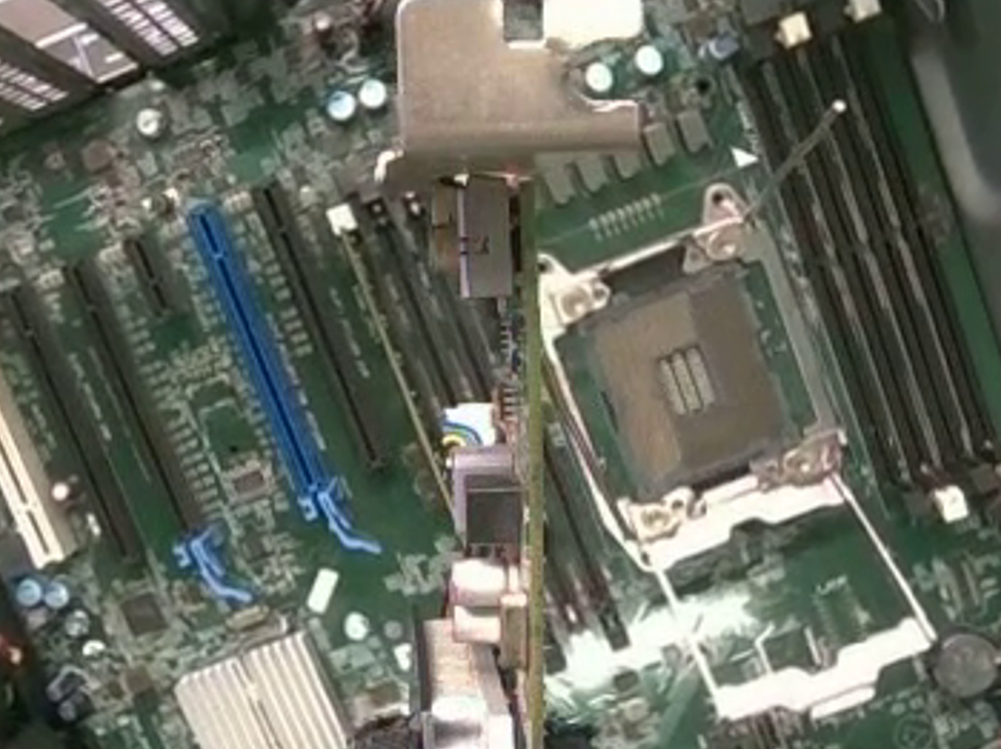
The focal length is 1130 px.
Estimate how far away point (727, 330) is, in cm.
33.5
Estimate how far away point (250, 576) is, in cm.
35.0
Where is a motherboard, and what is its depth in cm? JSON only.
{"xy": [195, 370], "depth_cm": 34.2}
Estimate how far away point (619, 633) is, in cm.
33.7
